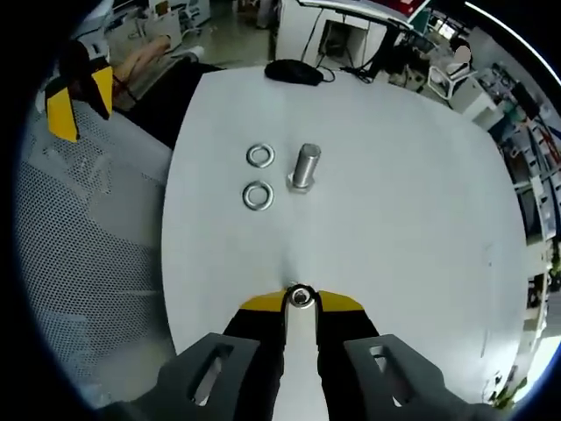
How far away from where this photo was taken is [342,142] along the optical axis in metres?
0.252

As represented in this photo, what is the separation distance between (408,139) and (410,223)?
168mm

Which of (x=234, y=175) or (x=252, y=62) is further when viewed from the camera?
(x=252, y=62)

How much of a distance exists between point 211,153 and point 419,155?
345 mm

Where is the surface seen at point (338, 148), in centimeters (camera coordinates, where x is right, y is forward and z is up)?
(6.4, 24.7, 8.9)

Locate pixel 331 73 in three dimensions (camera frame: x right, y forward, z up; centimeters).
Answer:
(8.3, 31.9, 30.4)

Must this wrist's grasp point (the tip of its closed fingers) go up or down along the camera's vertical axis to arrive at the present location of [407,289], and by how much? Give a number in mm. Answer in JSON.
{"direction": "down", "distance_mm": 48}

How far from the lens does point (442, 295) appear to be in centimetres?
19.9

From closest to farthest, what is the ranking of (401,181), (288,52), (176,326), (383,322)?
(176,326) → (383,322) → (401,181) → (288,52)

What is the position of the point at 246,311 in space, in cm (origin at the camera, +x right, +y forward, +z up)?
(-2.3, 7.8, -4.8)

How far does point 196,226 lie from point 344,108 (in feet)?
0.969

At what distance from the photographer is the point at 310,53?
4.584ft

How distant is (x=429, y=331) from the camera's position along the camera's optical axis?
0.586 ft

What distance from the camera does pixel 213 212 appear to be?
0.198 metres

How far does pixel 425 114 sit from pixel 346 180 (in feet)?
1.151

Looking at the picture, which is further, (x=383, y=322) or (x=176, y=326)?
(x=383, y=322)

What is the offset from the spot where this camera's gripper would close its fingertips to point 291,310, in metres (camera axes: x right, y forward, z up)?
(-0.014, 0.048, -0.048)

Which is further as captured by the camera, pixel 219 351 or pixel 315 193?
pixel 315 193

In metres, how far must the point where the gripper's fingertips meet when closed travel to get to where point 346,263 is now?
0.086

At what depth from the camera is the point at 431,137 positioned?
0.304m

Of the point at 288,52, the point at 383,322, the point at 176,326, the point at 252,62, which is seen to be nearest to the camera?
the point at 176,326

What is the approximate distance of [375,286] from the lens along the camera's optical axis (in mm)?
194

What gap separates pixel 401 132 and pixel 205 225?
357 millimetres

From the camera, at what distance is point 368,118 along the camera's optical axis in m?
0.281

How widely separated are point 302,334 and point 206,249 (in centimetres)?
14.0

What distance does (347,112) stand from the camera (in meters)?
0.277

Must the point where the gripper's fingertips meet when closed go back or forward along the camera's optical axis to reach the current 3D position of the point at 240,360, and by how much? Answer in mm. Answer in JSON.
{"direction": "back", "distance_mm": 81}
